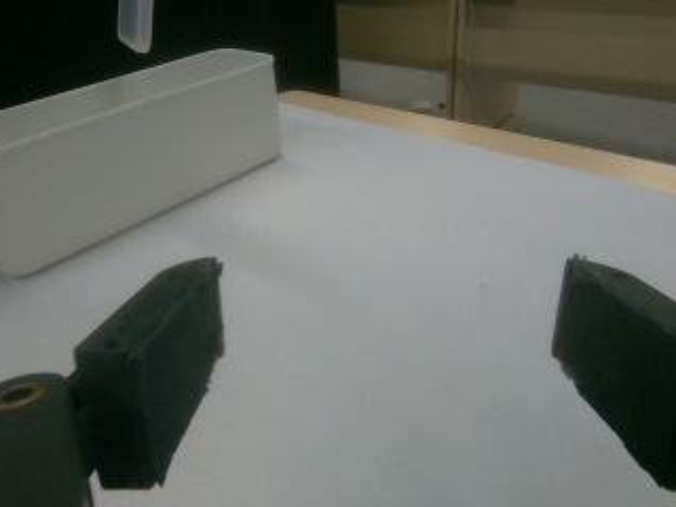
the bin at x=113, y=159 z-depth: 13.6 in
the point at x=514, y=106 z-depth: 84.0 in
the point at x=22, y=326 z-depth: 11.9 in
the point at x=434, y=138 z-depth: 18.3 in
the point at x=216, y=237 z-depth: 14.2 in
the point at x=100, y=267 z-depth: 13.6 in
